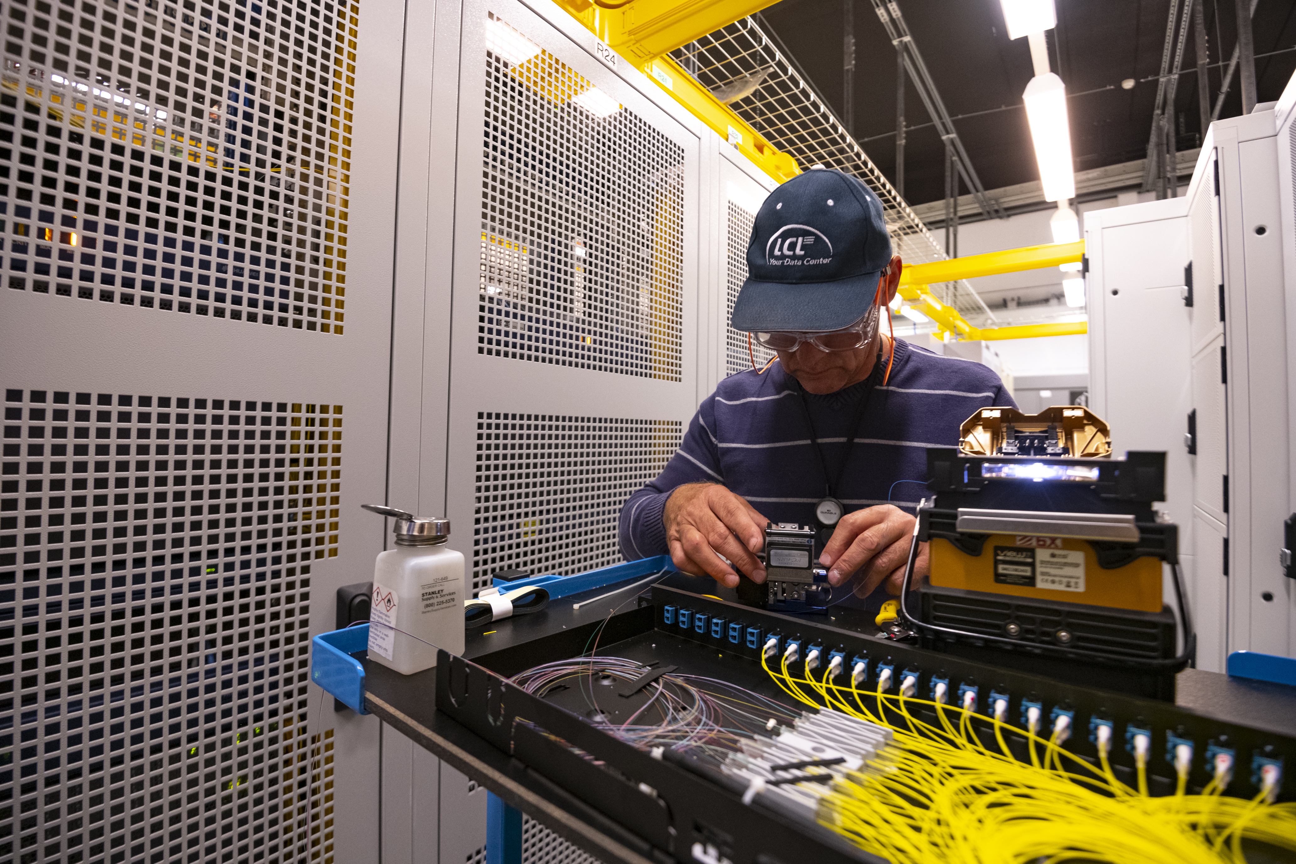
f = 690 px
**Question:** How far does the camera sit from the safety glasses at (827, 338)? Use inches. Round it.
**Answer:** 33 inches

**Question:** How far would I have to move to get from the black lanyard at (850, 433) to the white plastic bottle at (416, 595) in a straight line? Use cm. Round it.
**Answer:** 64 centimetres

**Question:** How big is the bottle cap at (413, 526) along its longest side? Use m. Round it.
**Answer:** 0.08 metres

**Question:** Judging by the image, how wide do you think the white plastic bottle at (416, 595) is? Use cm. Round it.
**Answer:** 8 centimetres

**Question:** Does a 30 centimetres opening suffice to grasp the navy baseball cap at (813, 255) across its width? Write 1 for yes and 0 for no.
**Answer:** 1

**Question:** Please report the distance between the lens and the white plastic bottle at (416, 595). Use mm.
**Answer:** 582 millimetres

